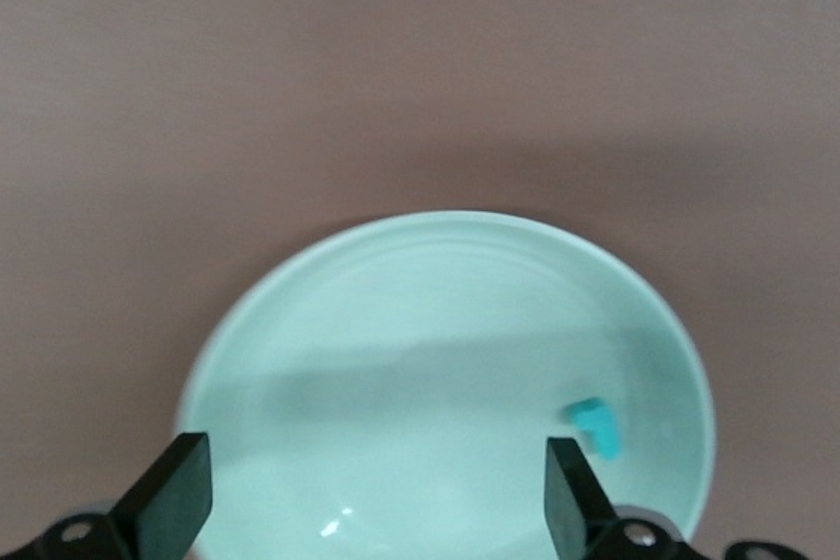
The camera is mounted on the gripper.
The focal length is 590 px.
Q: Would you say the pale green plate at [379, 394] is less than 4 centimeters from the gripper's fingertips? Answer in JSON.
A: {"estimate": false}
